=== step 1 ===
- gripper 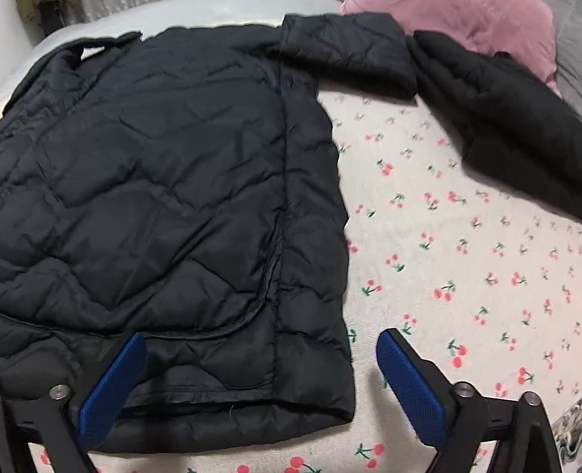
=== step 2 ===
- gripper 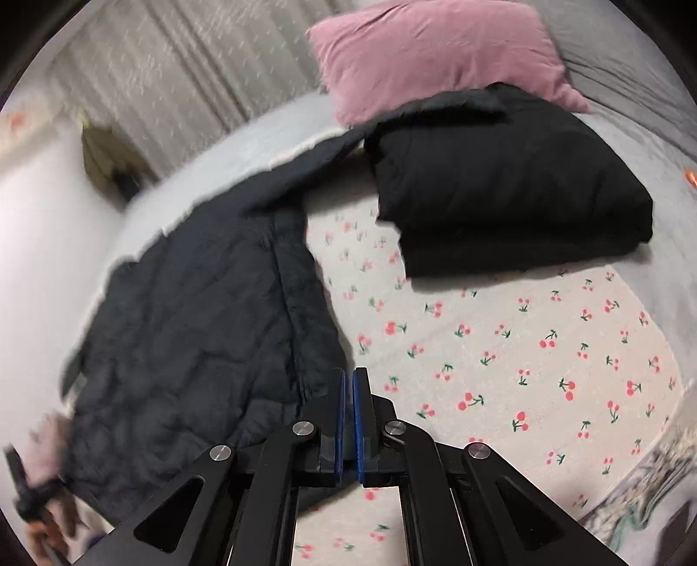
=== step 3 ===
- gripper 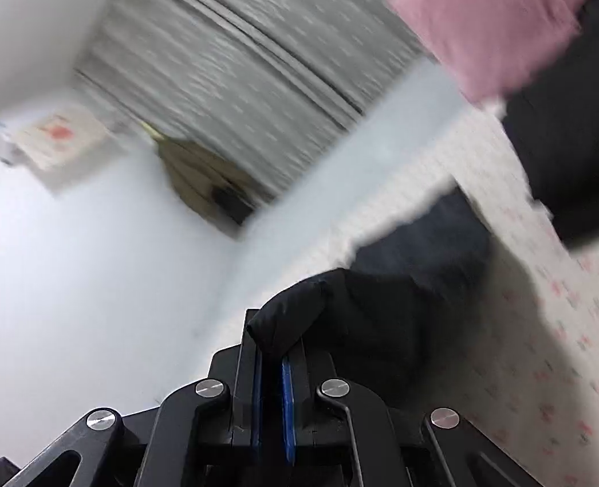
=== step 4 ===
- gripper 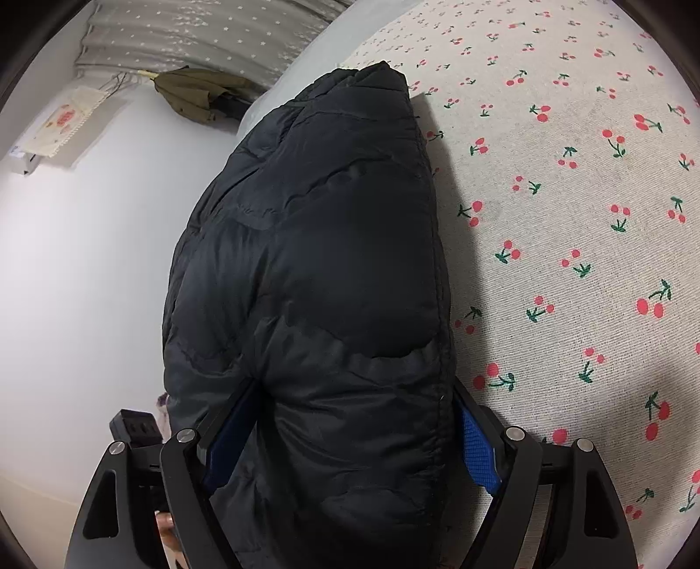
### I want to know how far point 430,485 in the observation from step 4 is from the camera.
2.8 in

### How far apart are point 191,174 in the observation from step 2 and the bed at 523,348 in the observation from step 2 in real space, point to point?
48.1 in

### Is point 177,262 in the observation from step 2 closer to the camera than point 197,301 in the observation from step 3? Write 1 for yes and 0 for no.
1

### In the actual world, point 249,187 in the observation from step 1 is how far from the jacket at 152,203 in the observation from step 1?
2.0 in

